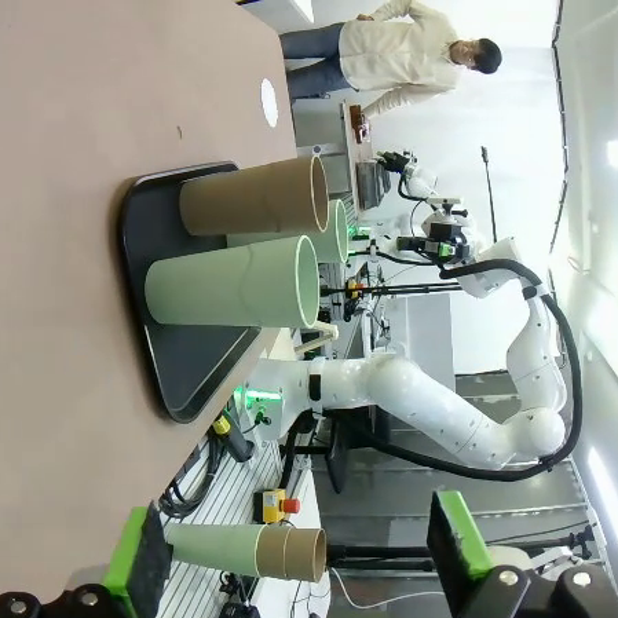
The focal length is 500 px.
The length of the cups is what? Use a full sentence. -> The estimate for the length of the cups is 16.6 centimeters.
what depth is the tray at
Use a full sentence. -> The estimated depth of the tray from the camera is 52.0 centimeters.
How wide should I open the fingers to get around the cups? Use a full sentence. -> The width of the cups is 7.0 centimeters.
